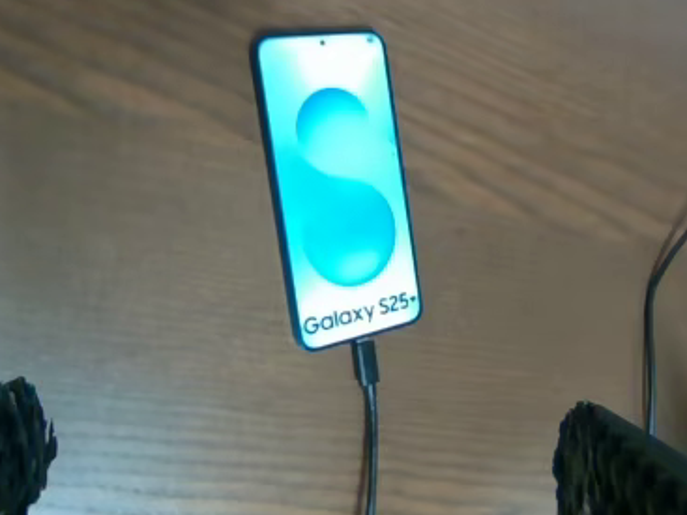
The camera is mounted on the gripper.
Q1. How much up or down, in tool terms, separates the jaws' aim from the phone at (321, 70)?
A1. 7 millimeters up

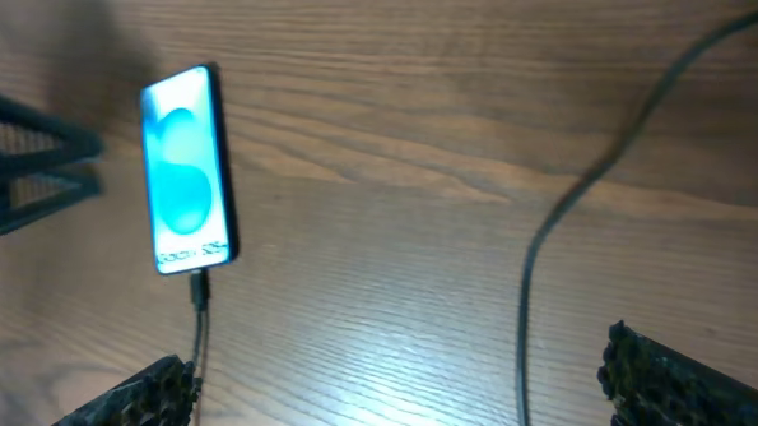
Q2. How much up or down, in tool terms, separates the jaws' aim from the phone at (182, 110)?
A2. 21 millimeters up

